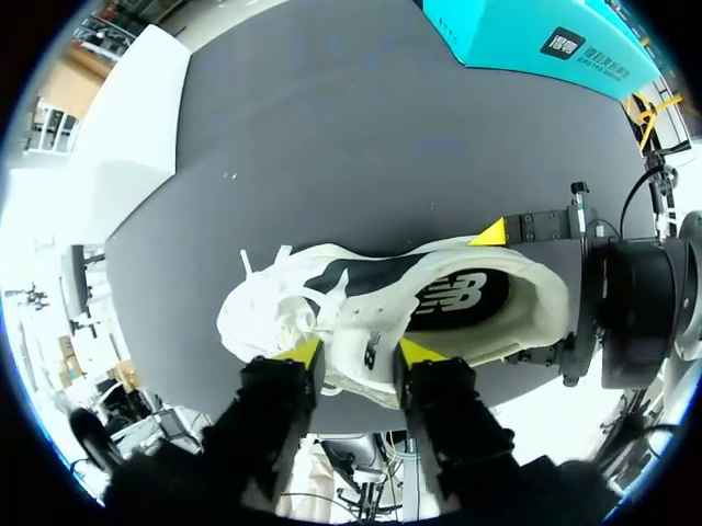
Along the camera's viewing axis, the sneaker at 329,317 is 13.8 centimetres out.
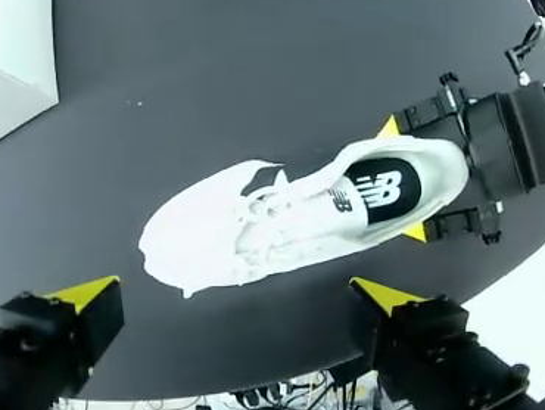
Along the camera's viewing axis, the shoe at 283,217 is 23.4 centimetres out.
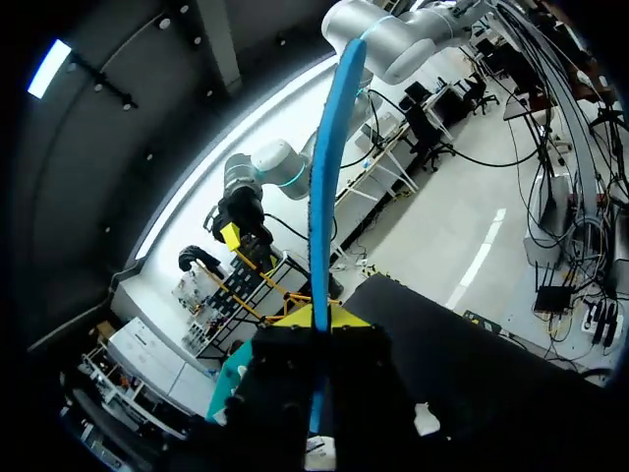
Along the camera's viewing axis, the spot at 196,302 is 291.2 centimetres out.
